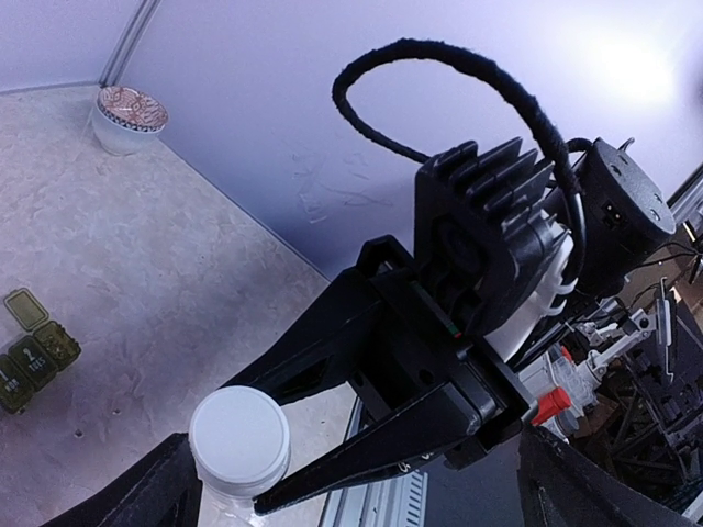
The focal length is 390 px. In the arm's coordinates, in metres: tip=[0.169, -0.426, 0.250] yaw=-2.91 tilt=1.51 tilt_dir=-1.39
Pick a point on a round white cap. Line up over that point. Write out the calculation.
Round white cap: pixel (240, 434)
Where the gripper would land: (295, 494)
Offset right in the picture ≈ -0.028 m
Offset up in the picture ≈ 0.004 m
Picture right, in the arm's axes = (cos(yaw), sin(yaw)) = (cos(-2.91), sin(-2.91)) = (-0.973, -0.230)
Picture up, in the arm's axes = (-sin(yaw), cos(yaw)) = (0.230, -0.973)
Move = offset right × picture right + offset up × picture up = -0.028 × (-0.973, -0.230) + 0.004 × (0.230, -0.973) = (0.028, 0.003) m
New position = tip + move = (0.169, -0.426) + (0.028, 0.003) = (0.197, -0.423) m
Length of the move = √(0.028² + 0.003²) = 0.028 m
Lined up to begin with (within 0.02 m)? 0.028 ≥ 0.02, so no
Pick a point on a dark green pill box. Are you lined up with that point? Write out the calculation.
Dark green pill box: pixel (28, 351)
Where the gripper would land: (295, 494)
Offset right in the picture ≈ -0.154 m
Offset up in the picture ≈ 0.101 m
Picture right, in the arm's axes = (cos(yaw), sin(yaw)) = (cos(-2.91), sin(-2.91)) = (-0.973, -0.230)
Picture up, in the arm's axes = (-sin(yaw), cos(yaw)) = (0.230, -0.973)
Move = offset right × picture right + offset up × picture up = -0.154 × (-0.973, -0.230) + 0.101 × (0.230, -0.973) = (0.173, -0.063) m
New position = tip + move = (0.169, -0.426) + (0.173, -0.063) = (0.342, -0.489) m
Length of the move = √(0.173² + (-0.063)²) = 0.184 m
Lined up (within 0.02 m)? 0.184 ≥ 0.02, so no
